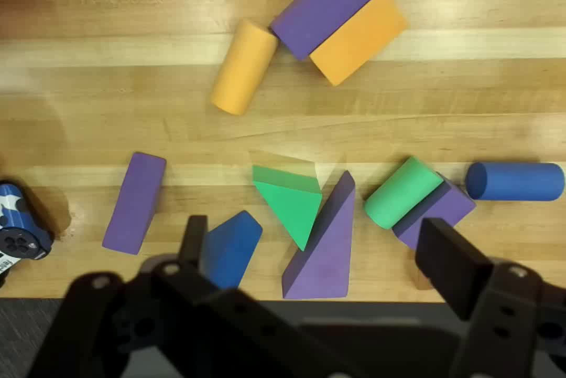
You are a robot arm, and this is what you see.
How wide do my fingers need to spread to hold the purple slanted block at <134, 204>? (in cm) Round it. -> About 4 centimetres.
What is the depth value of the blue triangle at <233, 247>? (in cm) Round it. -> About 41 centimetres.
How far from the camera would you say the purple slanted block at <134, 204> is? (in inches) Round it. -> About 16 inches.
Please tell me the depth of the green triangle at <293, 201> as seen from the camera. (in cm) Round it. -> About 39 centimetres.
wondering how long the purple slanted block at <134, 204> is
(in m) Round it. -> About 0.11 metres.
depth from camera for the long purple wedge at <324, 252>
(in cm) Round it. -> About 42 centimetres.
